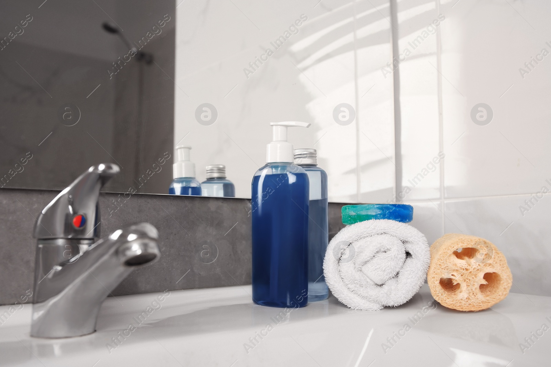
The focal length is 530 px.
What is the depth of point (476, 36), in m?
0.679
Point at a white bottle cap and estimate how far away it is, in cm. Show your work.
Location: (281, 142)
Opposite edges: (273, 162), (290, 121)
Size in pixels = sqrt((290 - 273)^2 + (162 - 121)^2) = 44 px
Physical size ≈ 4.7 cm
Distance from the camera = focal length * physical size / size in pixels = 530 * 4.7 / 44 = 56.6 cm
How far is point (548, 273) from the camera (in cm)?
60.6
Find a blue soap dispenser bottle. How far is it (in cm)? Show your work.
Location: (280, 225)
Opposite edges: (279, 306), (280, 122)
Size in pixels = sqrt((280 - 279)^2 + (306 - 122)^2) = 184 px
Physical size ≈ 19.2 cm
Distance from the camera = focal length * physical size / size in pixels = 530 * 19.2 / 184 = 55.3 cm
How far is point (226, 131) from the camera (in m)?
0.667
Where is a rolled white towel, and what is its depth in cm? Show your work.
Location: (376, 264)
Opposite edges: (325, 276), (429, 251)
Size in pixels = sqrt((429 - 325)^2 + (276 - 251)^2) = 107 px
Physical size ≈ 11.2 cm
Distance from the camera = focal length * physical size / size in pixels = 530 * 11.2 / 107 = 55.5 cm
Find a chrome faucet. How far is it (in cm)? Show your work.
Location: (82, 257)
Opposite edges: (55, 336), (113, 165)
Size in pixels = sqrt((113 - 55)^2 + (336 - 165)^2) = 181 px
Physical size ≈ 14.8 cm
Distance from the camera = focal length * physical size / size in pixels = 530 * 14.8 / 181 = 43.3 cm
